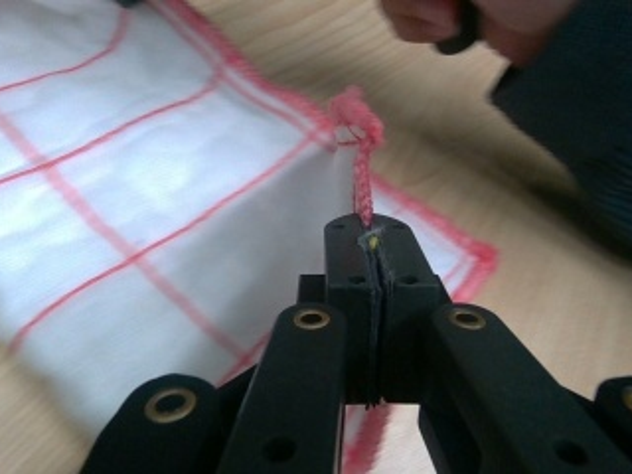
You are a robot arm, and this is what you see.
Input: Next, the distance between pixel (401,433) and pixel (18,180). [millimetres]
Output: Close to 153 mm.
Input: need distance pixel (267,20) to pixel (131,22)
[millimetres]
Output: I get 74 mm.
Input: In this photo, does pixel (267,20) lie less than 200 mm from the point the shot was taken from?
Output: No.
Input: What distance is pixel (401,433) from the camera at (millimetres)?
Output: 122 mm, roughly.
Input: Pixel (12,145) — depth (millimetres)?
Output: It's roughly 158 mm from the lens.
